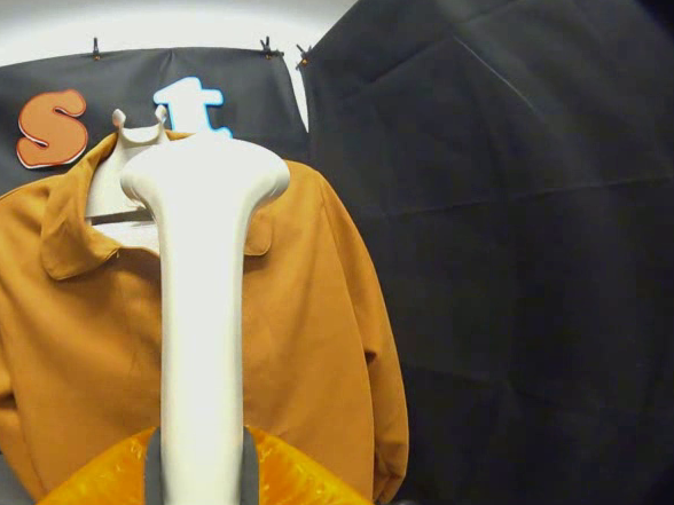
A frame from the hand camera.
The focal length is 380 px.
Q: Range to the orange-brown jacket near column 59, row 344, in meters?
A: 0.26 m
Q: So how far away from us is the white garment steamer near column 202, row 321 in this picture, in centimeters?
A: 12 cm
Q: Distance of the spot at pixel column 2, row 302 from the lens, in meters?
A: 0.24 m
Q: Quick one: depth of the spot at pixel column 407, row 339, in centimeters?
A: 90 cm
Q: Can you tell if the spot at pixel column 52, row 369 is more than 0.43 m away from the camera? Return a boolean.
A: false
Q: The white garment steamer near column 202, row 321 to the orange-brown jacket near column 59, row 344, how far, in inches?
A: 10 in
